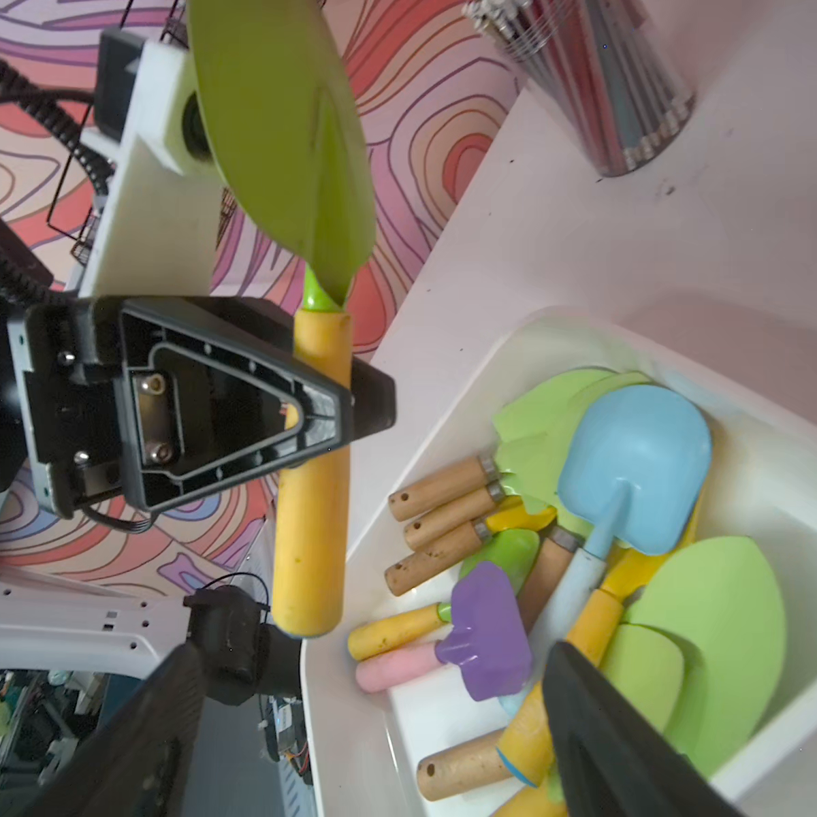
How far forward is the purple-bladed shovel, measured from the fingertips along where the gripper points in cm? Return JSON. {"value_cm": 13.3}
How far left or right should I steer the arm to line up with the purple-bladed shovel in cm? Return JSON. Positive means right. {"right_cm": 7.1}
